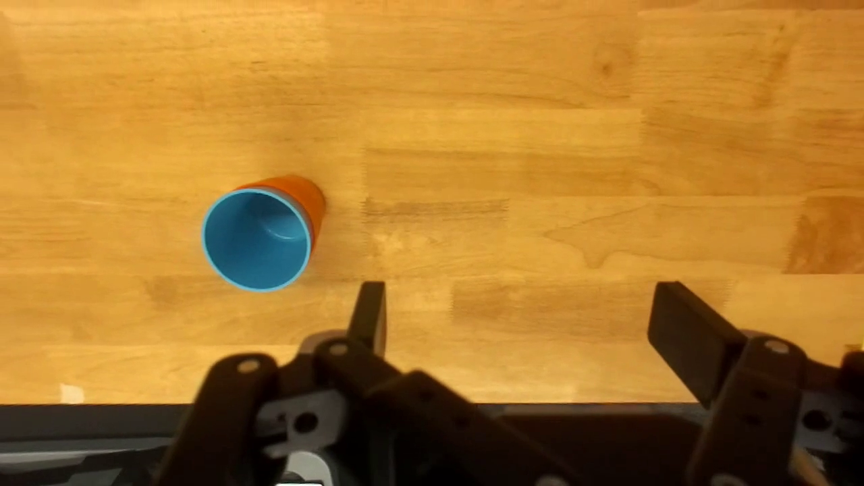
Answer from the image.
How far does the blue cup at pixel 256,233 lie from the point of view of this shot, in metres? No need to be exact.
About 0.43 m.
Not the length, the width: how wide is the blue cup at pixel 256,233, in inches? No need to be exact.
About 4 in.
